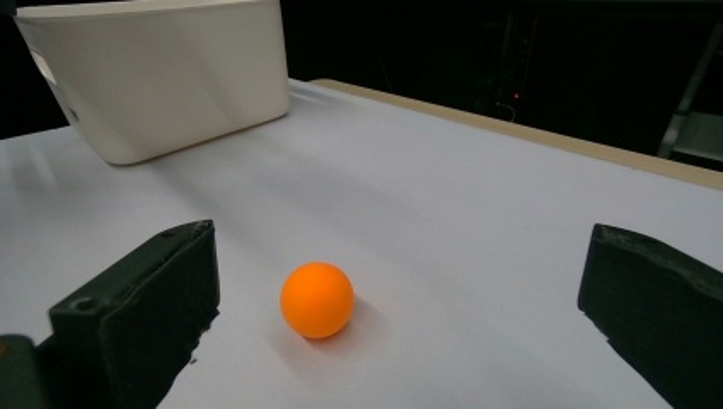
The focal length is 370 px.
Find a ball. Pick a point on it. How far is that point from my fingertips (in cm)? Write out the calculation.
Where the fingertips would meet: pixel (390, 225), depth: about 11.2 cm
Ball: pixel (316, 300), depth: about 18.5 cm
Ahead = object depth - fingertip depth = 18.5 - 11.2 = 7.3 cm
Right of the fingertips: about -3.1 cm
Down from the fingertips: about 4.2 cm
Total distance = sqrt(ahead^2 + right^2 + down^2) = sqrt(7.3^2 + (-3.1)^2 + 4.2^2) = 9.0 cm
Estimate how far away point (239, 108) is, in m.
0.460
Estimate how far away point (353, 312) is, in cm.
22.2
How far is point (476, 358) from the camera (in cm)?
19.1
